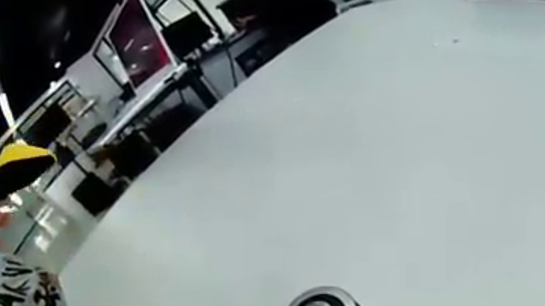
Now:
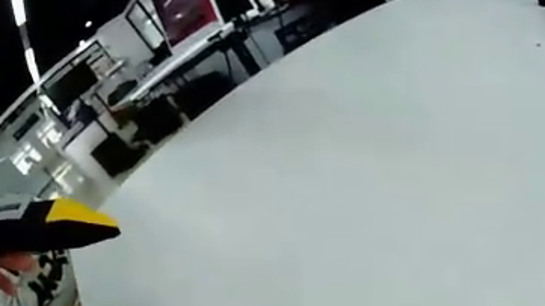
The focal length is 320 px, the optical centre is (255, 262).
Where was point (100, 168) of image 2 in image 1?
[81, 207]
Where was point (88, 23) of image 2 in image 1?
[57, 64]
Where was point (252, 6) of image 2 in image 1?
[213, 34]
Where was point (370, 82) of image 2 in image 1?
[299, 107]
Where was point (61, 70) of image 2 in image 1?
[34, 112]
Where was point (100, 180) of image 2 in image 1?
[82, 219]
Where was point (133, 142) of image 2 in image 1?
[111, 180]
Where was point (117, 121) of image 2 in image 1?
[94, 160]
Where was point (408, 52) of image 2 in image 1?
[336, 71]
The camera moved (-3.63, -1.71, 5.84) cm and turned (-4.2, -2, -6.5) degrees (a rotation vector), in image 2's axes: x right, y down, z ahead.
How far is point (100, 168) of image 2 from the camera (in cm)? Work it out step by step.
Same point in image 1: (81, 207)
Lens distortion: too large to triangulate
Depth ≈ 320.1 cm
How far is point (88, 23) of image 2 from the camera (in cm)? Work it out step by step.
Same point in image 1: (57, 64)
Lens distortion: too large to triangulate
Depth ≈ 327.5 cm
